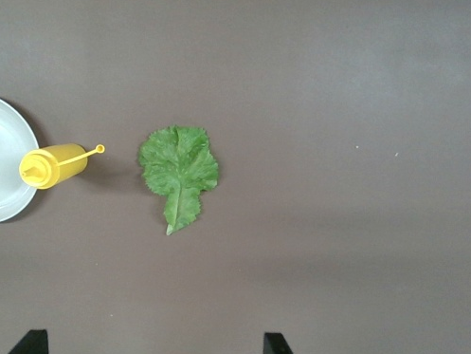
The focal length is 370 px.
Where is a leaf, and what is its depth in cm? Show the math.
Position in the image: (179, 165)
Edges: (163, 129), (199, 213)
Apparent size = √((199 - 163)² + (213 - 129)²) = 91 px
True size ≈ 14.0 cm
Distance from the camera = focal length × true size / apparent size = 370 × 14.0 / 91 = 56.9 cm
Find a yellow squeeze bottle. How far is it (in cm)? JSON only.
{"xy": [45, 167], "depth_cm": 41.9}
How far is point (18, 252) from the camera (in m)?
0.605
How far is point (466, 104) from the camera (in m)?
0.552
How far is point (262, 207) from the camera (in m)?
0.588
